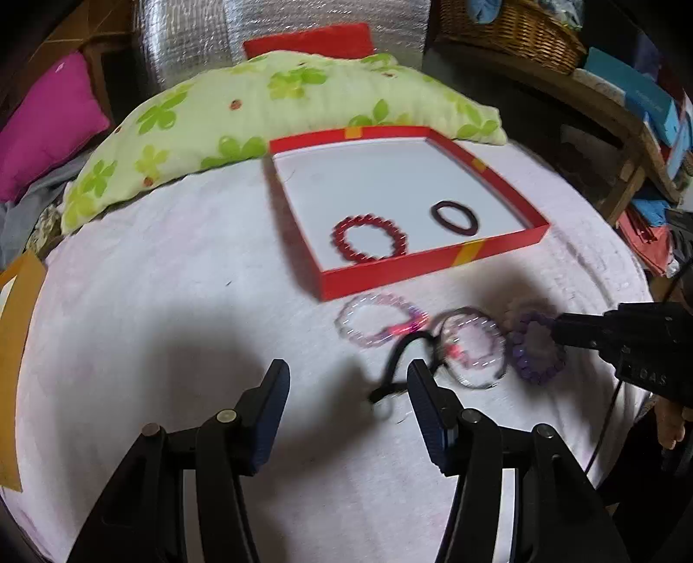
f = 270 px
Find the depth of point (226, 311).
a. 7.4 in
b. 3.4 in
a

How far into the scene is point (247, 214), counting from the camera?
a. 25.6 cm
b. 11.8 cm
a

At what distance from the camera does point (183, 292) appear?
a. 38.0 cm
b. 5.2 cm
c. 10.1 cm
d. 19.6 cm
d

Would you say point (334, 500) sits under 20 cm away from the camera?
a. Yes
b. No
a

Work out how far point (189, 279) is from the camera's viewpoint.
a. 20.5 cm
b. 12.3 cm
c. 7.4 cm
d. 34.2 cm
a

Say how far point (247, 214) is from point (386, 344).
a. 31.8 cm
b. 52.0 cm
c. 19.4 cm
c

